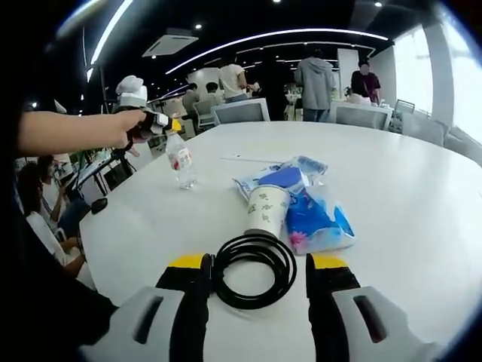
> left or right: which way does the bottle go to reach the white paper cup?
Right.
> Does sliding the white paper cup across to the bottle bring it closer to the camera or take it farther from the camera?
Farther.
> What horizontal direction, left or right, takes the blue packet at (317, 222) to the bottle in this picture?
Left.
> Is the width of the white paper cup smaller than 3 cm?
No.
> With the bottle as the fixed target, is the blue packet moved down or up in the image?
Up.
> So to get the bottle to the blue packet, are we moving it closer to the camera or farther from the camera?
Closer.
